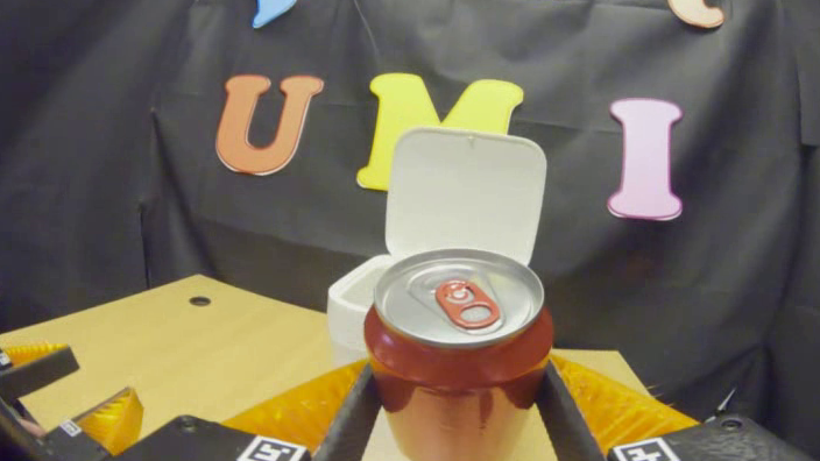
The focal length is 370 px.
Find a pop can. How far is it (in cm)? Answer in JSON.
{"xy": [456, 317], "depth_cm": 10.3}
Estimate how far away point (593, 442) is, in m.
0.073
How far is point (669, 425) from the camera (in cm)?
7.6
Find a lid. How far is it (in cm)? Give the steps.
Position in the image: (466, 183)
Edges: (388, 189), (541, 204)
Apparent size = √((541 - 388)² + (204 - 189)²) = 154 px
Actual size ≈ 18.9 cm
Depth = focal length · actual size / apparent size = 370 · 18.9 / 154 = 45.4 cm
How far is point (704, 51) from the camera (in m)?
0.677
